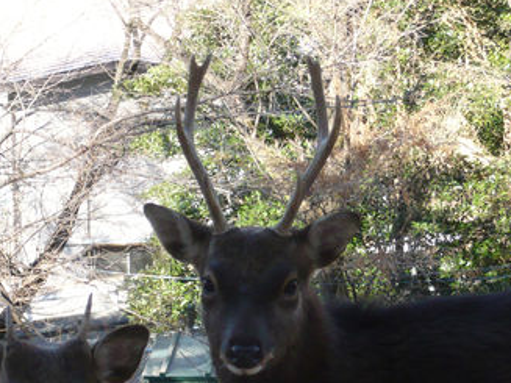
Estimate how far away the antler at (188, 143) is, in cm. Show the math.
Endpoints: (198, 61), (214, 228)
Actual size ≈ 25.2 cm
Size in the image = √((214 − 198)² + (228 − 61)²) = 168 px
Focal length ≈ 2310 px
Depth = focal length × actual size ÷ size in the image = 2310 × 25.2 ÷ 168 = 346.5 cm
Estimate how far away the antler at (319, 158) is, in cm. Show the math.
Endpoints: (315, 58), (282, 232)
Actual size ≈ 26.7 cm
Size in the image = √((315 − 282)² + (232 − 58)²) = 177 px
Depth = focal length × actual size ÷ size in the image = 2310 × 26.7 ÷ 177 = 348.5 cm
